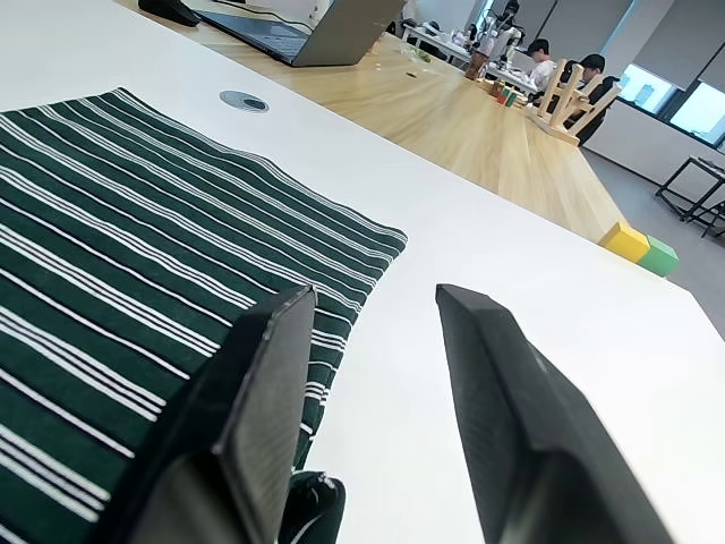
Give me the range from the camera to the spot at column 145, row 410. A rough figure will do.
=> The spot at column 145, row 410 sits about 16 cm away.
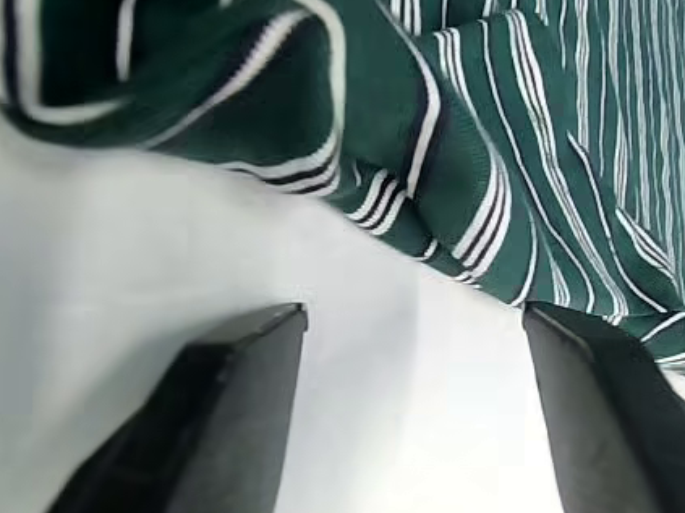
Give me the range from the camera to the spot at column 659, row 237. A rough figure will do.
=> The spot at column 659, row 237 sits about 25 cm away.
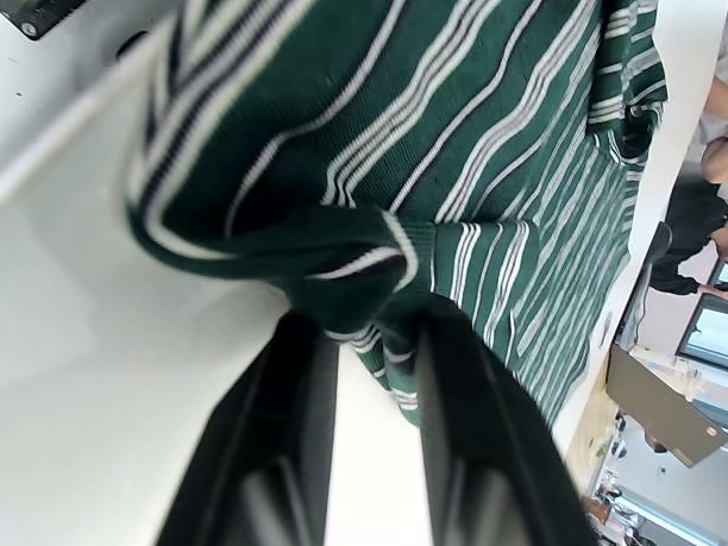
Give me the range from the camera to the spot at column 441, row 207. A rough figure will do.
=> The spot at column 441, row 207 sits about 11 cm away.
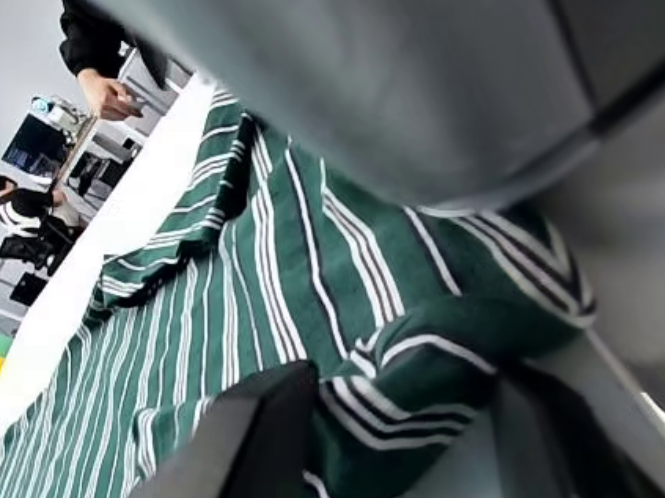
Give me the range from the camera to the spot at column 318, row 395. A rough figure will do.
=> The spot at column 318, row 395 sits about 9 cm away.
